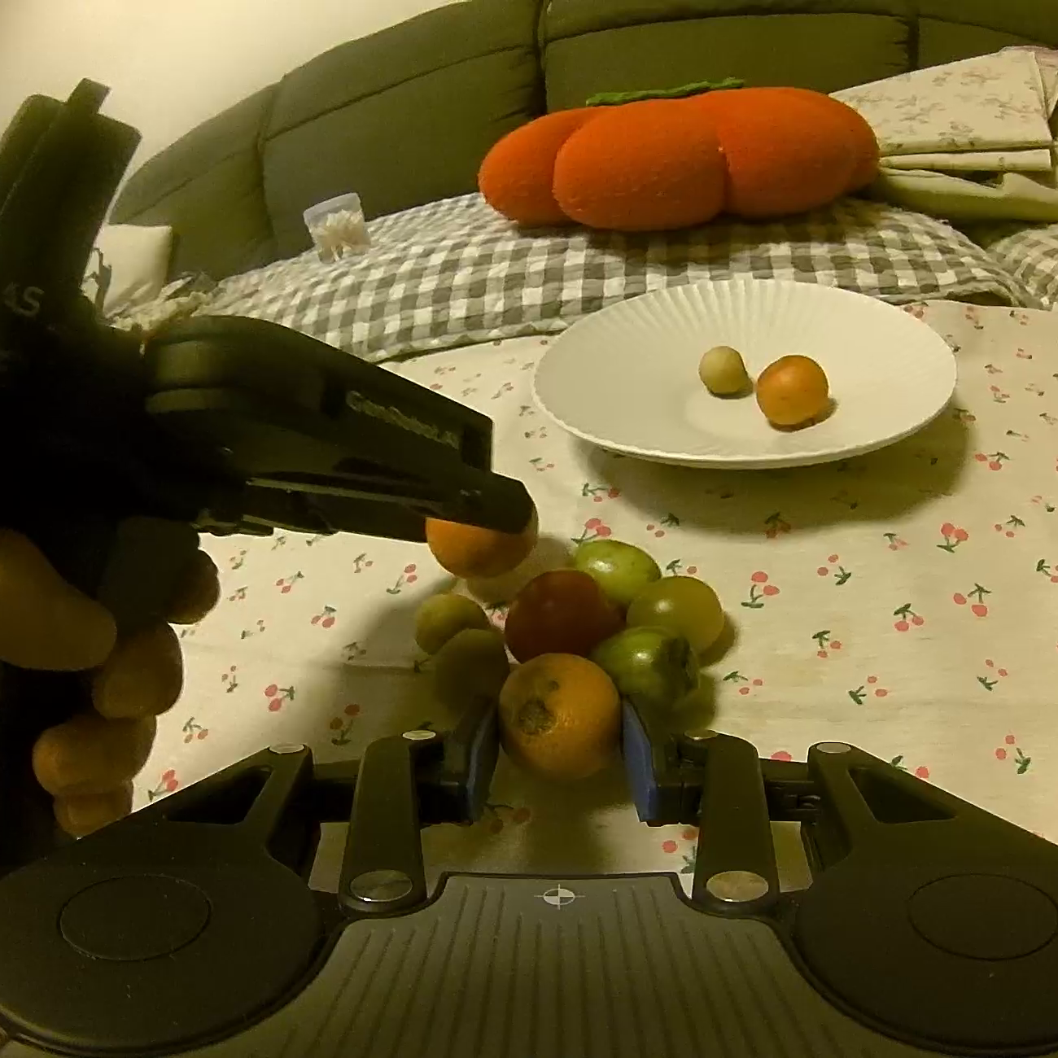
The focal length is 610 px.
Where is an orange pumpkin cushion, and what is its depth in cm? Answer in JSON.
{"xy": [747, 152], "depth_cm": 34.2}
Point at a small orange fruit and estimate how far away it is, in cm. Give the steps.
Pixel: (557, 714)
Opposite edges: (559, 653), (559, 780)
Apparent size = 780 - 653 = 127 px
Physical size ≈ 2.8 cm
Depth = focal length · physical size / apparent size = 610 · 2.8 / 127 = 13.4 cm
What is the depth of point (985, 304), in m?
0.315
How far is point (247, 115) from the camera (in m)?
0.883
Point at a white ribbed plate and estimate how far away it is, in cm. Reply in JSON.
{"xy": [616, 380], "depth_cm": 31.6}
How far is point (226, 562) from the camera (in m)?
0.312
